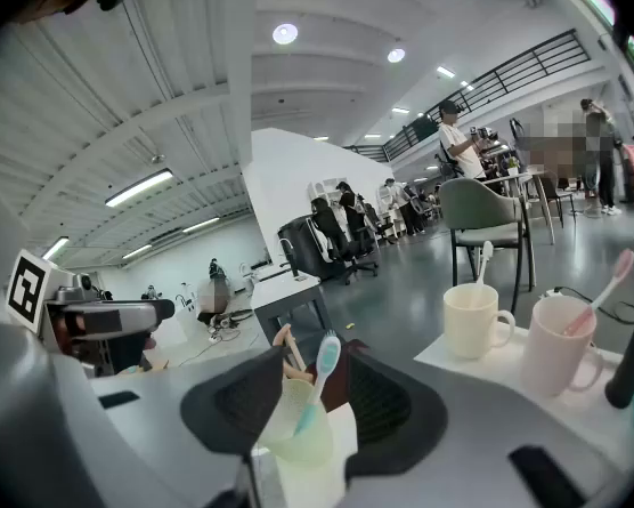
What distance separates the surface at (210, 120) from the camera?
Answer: approximately 5.7 ft
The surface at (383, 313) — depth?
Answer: approximately 4.1 ft
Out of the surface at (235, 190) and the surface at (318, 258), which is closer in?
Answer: the surface at (318, 258)
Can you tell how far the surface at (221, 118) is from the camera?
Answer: approximately 5.9 ft
